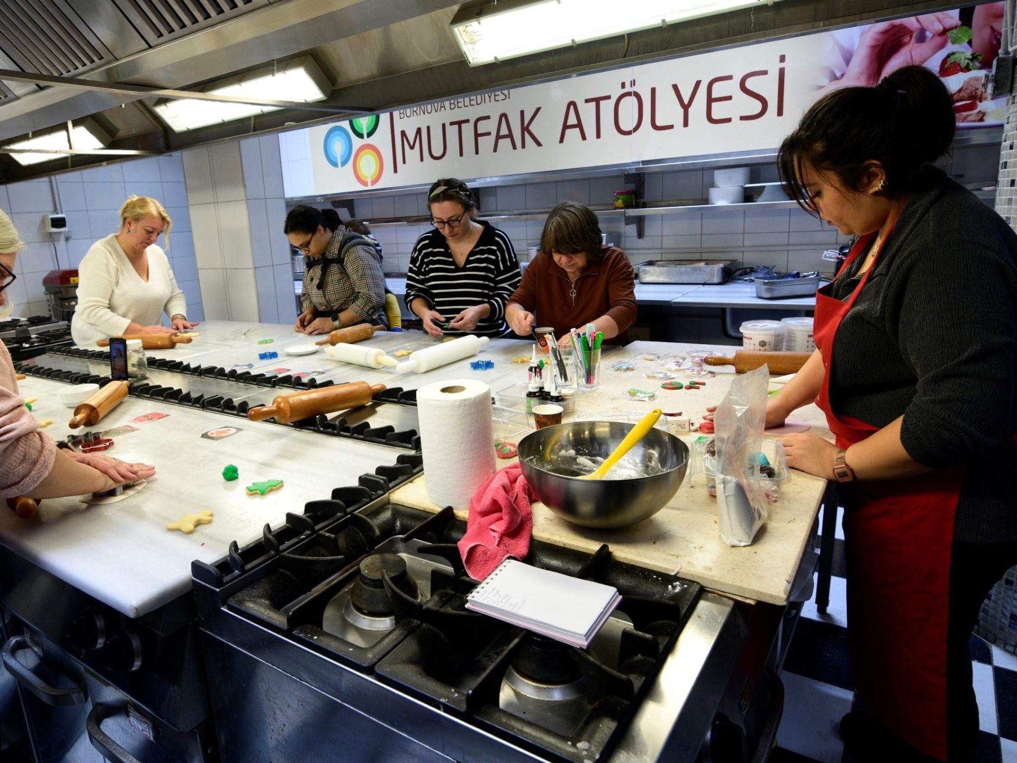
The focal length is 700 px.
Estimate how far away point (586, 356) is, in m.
2.119
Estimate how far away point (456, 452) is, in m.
1.323
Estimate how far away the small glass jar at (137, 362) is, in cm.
300.2
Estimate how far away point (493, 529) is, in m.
1.194
